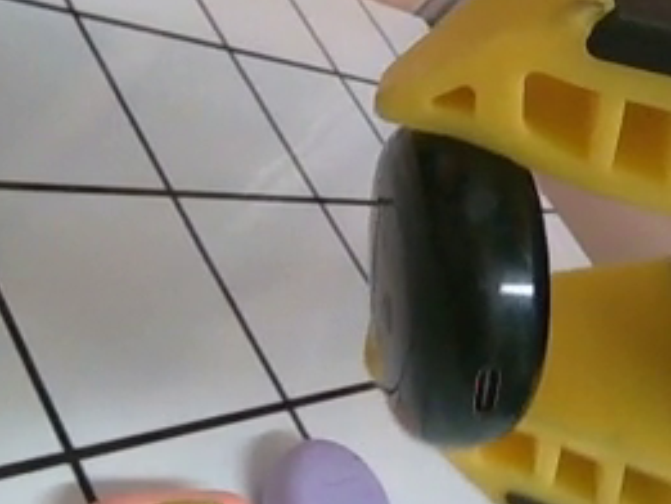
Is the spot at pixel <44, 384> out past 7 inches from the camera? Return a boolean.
True
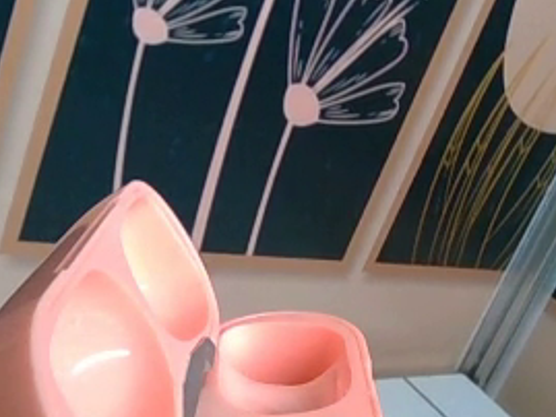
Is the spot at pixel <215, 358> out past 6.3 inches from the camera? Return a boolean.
False
